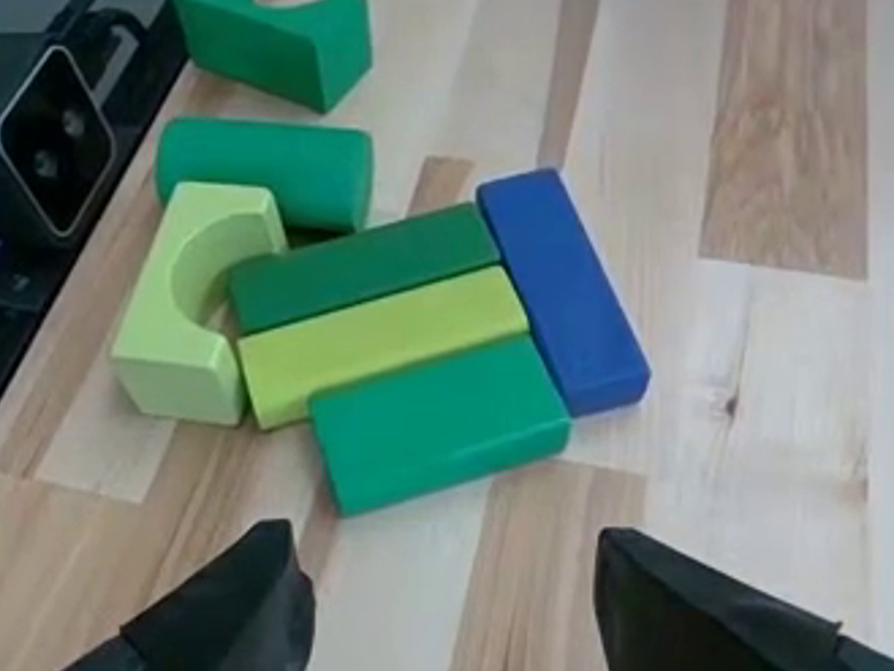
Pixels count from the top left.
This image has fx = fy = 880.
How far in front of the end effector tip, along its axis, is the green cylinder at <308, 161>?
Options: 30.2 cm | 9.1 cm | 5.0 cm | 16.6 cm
16.6 cm
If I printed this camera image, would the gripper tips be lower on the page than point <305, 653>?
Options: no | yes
no
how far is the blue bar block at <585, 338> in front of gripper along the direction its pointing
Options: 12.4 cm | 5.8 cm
12.4 cm
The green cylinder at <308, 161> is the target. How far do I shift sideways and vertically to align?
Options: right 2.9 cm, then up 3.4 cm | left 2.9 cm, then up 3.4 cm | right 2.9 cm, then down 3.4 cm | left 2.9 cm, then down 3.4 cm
left 2.9 cm, then up 3.4 cm
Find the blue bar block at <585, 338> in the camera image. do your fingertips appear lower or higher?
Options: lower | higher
lower
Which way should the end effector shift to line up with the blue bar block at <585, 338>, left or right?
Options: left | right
right
